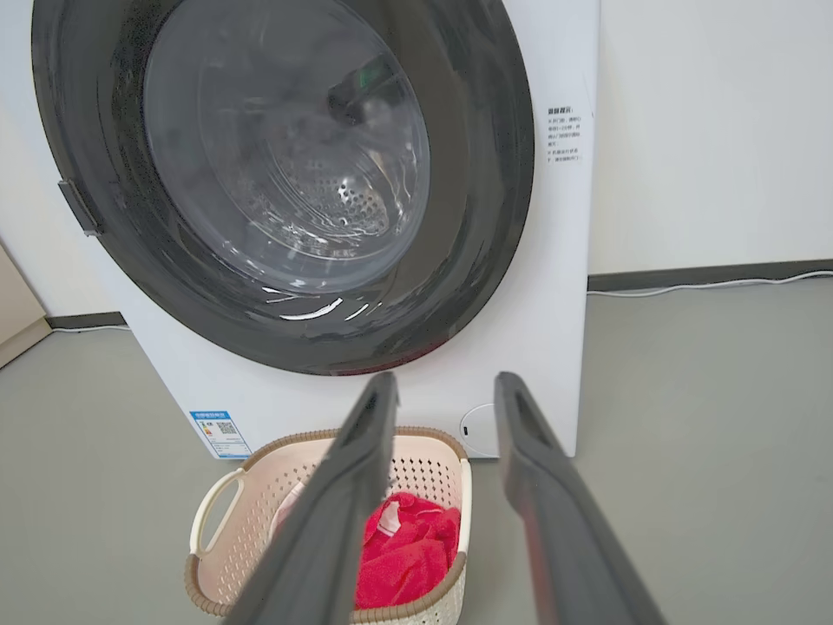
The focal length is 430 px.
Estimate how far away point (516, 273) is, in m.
0.495
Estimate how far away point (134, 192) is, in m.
0.496
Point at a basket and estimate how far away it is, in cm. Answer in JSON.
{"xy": [429, 467], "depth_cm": 59.4}
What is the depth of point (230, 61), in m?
0.429
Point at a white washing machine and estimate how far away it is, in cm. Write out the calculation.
Position in the image: (321, 150)
Edges: (82, 229), (587, 229)
Span in pixels = 587 − 82 = 505 px
Real span ≈ 57.4 cm
Distance = focal length × real span ÷ span in pixels = 430 × 57.4 ÷ 505 = 48.9 cm
